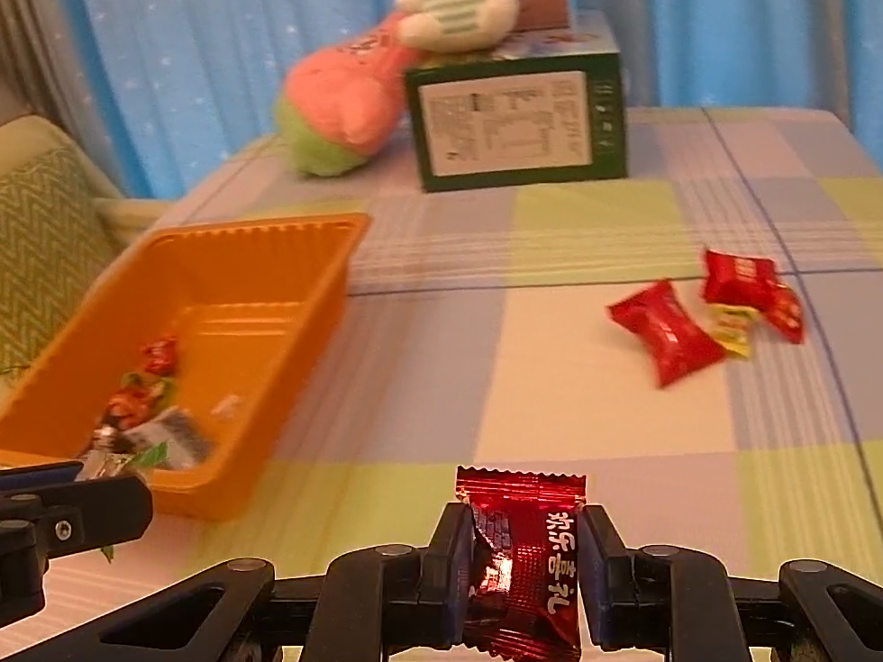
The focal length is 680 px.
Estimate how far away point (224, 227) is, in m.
0.511
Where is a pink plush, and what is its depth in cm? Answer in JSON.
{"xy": [342, 100], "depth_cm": 66.1}
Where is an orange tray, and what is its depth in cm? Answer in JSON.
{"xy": [252, 295], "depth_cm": 52.9}
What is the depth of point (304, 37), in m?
1.000
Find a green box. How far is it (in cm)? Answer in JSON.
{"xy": [532, 109], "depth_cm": 60.3}
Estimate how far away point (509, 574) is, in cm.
13.5
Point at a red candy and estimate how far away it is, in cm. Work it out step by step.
Pixel: (678, 344)
Edges: (638, 292), (694, 371)
Size in pixels = √((694 - 638)² + (371 - 292)²) = 97 px
Actual size ≈ 6.2 cm
Depth = focal length × actual size / size in pixels = 680 × 6.2 / 97 = 43.5 cm
